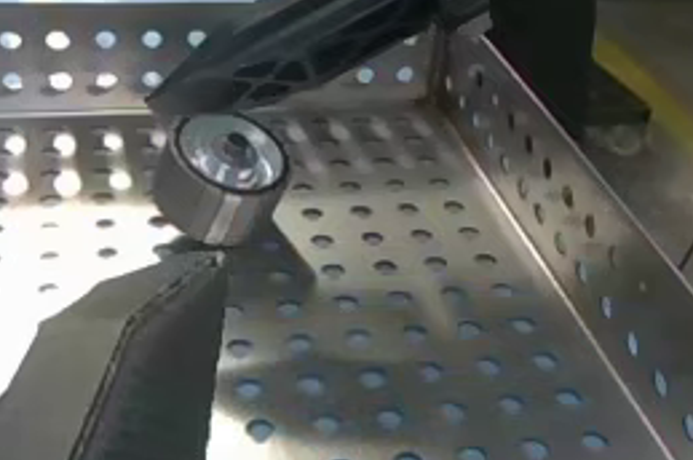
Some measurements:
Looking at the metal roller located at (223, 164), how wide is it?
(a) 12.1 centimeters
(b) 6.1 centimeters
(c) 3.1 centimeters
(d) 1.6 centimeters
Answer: (c) 3.1 centimeters
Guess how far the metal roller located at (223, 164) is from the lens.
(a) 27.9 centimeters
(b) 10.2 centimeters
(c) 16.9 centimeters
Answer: (a) 27.9 centimeters
